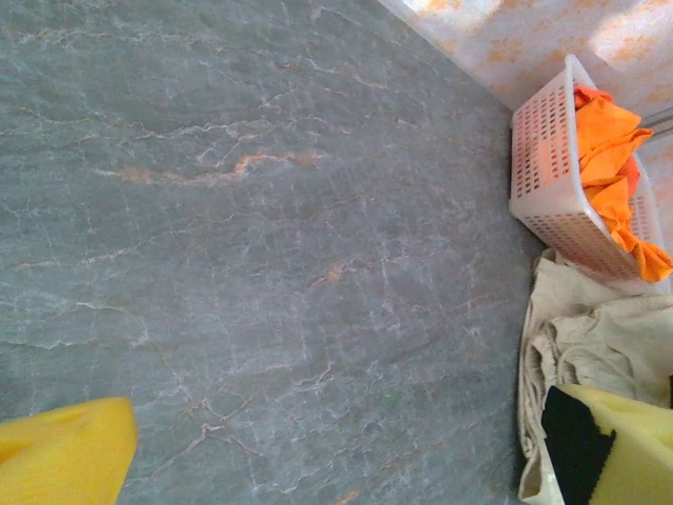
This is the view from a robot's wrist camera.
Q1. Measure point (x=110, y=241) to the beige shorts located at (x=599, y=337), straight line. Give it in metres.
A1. 0.58 m.

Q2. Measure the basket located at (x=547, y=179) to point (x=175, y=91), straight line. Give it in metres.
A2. 0.45 m.

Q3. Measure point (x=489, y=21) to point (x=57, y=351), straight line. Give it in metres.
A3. 0.62 m.

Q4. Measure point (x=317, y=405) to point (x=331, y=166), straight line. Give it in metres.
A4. 0.20 m.

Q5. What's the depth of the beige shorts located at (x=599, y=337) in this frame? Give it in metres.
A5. 0.54 m.

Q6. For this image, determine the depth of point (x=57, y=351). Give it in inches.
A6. 8 in.

